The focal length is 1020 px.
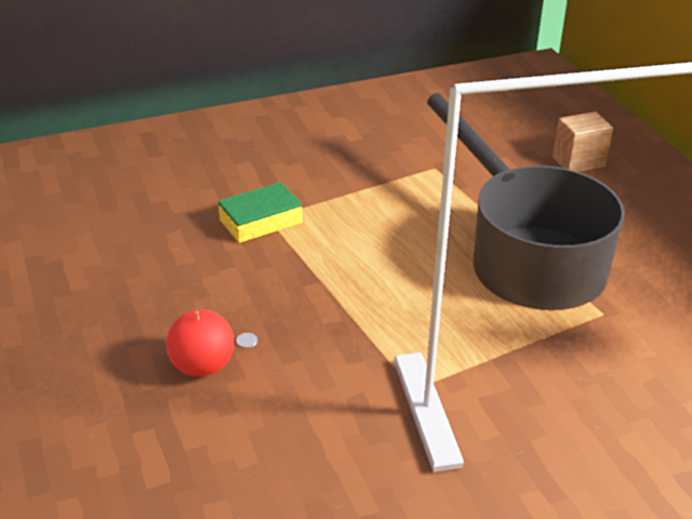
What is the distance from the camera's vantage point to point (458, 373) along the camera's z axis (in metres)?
1.114

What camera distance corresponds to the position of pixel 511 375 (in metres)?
1.113

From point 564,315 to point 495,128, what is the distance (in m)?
0.434

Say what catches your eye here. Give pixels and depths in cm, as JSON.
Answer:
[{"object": "block", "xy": [582, 142], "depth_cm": 141.1}, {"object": "sponge", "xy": [260, 211], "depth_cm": 129.8}, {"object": "pot", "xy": [540, 218], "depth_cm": 131.7}]

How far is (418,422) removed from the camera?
40.93 inches

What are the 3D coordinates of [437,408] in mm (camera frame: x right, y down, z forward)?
(95, 154, 1054)

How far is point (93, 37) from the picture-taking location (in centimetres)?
150.6

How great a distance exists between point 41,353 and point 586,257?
62.3cm

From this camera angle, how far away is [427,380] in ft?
3.381

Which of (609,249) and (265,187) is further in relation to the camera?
(265,187)

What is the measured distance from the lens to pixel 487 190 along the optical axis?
124.7 centimetres

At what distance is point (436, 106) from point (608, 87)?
0.450 m

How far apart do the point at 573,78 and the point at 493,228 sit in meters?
0.346

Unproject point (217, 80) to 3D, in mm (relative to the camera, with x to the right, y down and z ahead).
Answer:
(-206, -287, 1625)

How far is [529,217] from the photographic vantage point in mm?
1316

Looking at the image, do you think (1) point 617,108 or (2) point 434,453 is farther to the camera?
(1) point 617,108

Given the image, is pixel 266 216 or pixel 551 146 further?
pixel 551 146

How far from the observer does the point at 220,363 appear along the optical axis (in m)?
1.078
